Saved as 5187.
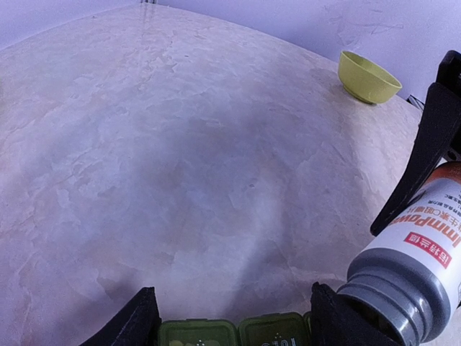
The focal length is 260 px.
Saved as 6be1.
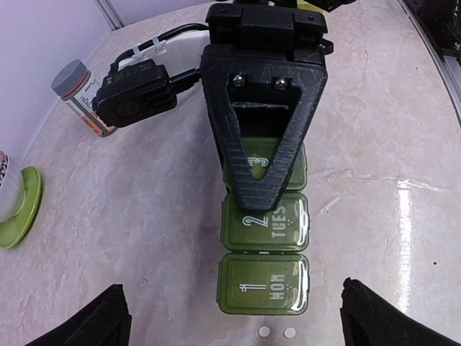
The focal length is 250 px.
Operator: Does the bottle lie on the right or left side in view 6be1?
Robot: Left
